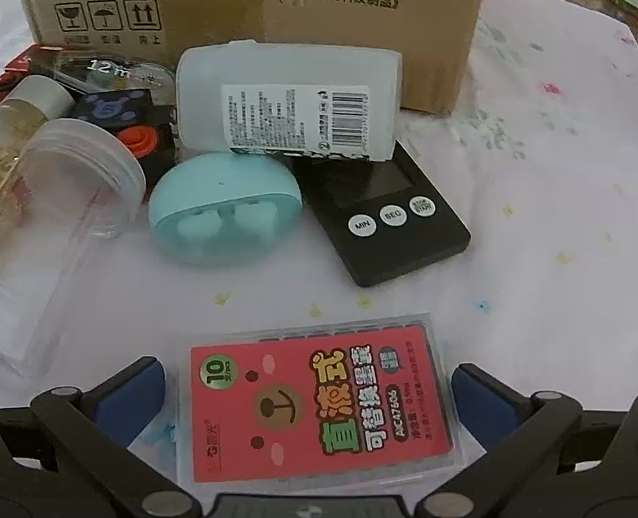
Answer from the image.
Relative to the camera, pixel (435, 160) sits at a depth of 21.7 centimeters.
Between pixel (528, 176) and pixel (512, 5), the one closer to the camera is pixel (528, 176).
Pixel (512, 5) and pixel (403, 382) sit about 34.4 centimeters from each other.
